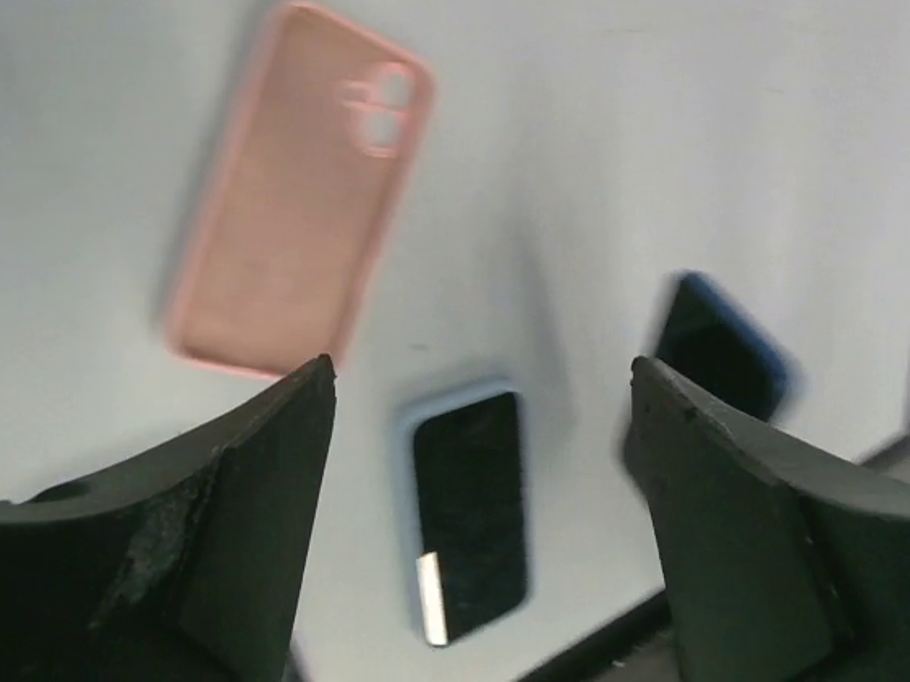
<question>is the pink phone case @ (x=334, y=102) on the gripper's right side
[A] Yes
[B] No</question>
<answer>B</answer>
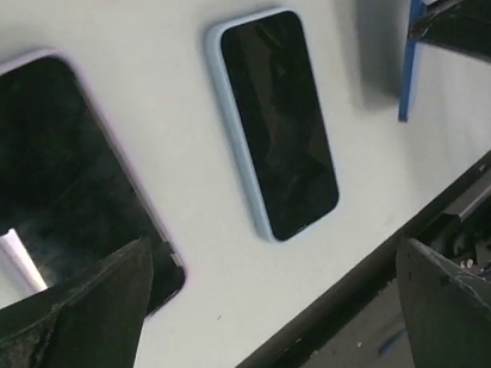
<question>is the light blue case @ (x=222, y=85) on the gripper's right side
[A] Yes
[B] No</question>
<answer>B</answer>
